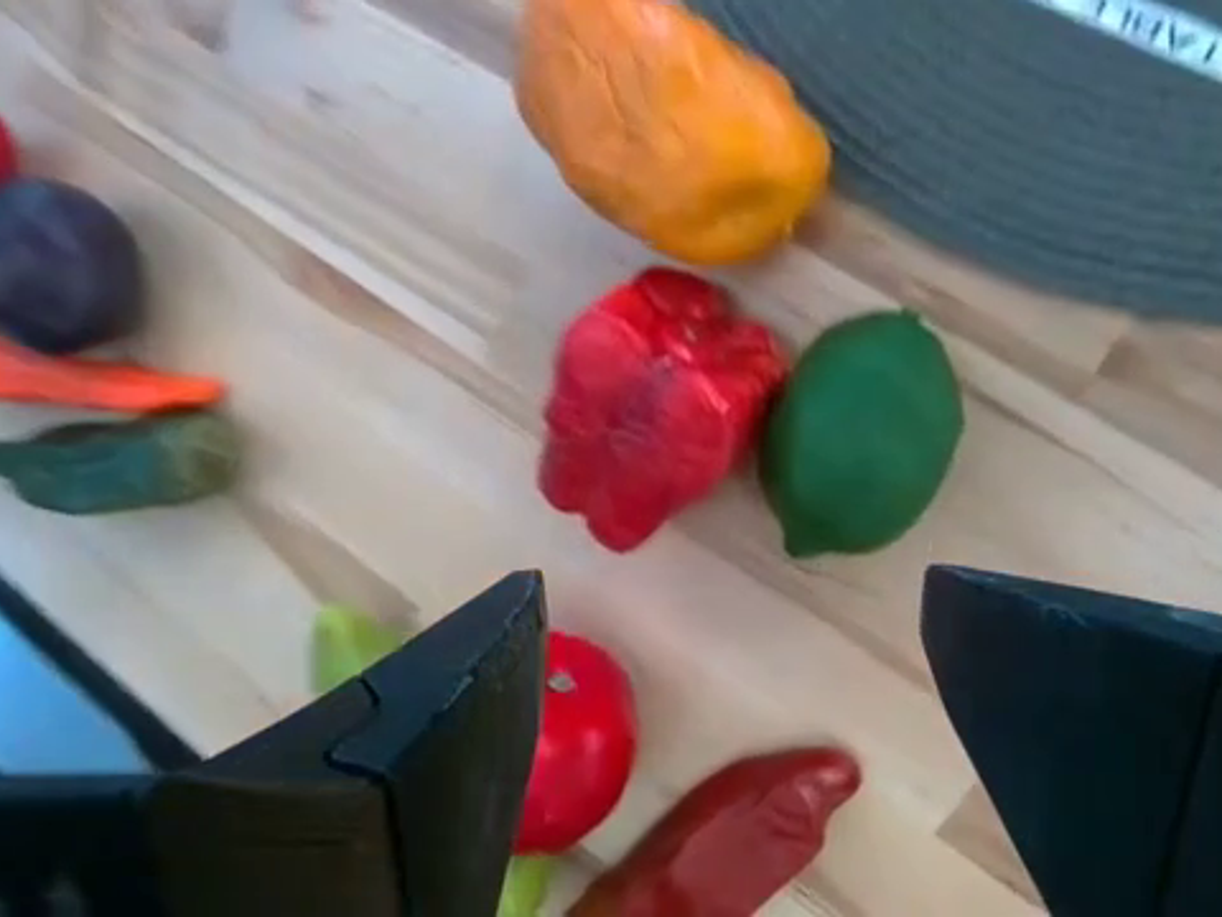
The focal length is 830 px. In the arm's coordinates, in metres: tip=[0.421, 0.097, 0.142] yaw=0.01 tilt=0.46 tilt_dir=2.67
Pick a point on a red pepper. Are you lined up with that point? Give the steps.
Red pepper: at (653, 406)
Going straight down, the gripper lands at: (872, 478)
Error right in the image ≈ -0.053 m
Error up in the image ≈ 0.017 m
Image right, in the arm's axes = (cos(yaw), sin(yaw)) = (cos(0.01), sin(0.01)) = (1.000, 0.010)
Image up, in the arm's axes = (-sin(yaw), cos(yaw)) = (-0.010, 1.000)
Move = error right · image right + error up · image up = -0.053 · (1.000, 0.010) + 0.017 · (-0.010, 1.000) = (-0.053, 0.016) m
Goal = tip + move = (0.421, 0.097) + (-0.053, 0.016) = (0.368, 0.113) m
Length of the move = √((-0.053)² + 0.016²) = 0.055 m
Lined up (within 0.02 m)? 0.055 ≥ 0.02, so no
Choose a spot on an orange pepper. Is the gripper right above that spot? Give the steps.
Orange pepper: at (673, 128)
Going straight down, the gripper lands at: (872, 478)
Error right in the image ≈ -0.050 m
Error up in the image ≈ 0.085 m
Image right, in the arm's axes = (cos(yaw), sin(yaw)) = (cos(0.01), sin(0.01)) = (1.000, 0.010)
Image up, in the arm's axes = (-sin(yaw), cos(yaw)) = (-0.010, 1.000)
Move = error right · image right + error up · image up = -0.050 · (1.000, 0.010) + 0.085 · (-0.010, 1.000) = (-0.051, 0.085) m
Goal = tip + move = (0.421, 0.097) + (-0.051, 0.085) = (0.370, 0.182) m
Length of the move = √((-0.051)² + 0.085²) = 0.099 m
Lined up (within 0.02 m)? 0.099 ≥ 0.02, so no
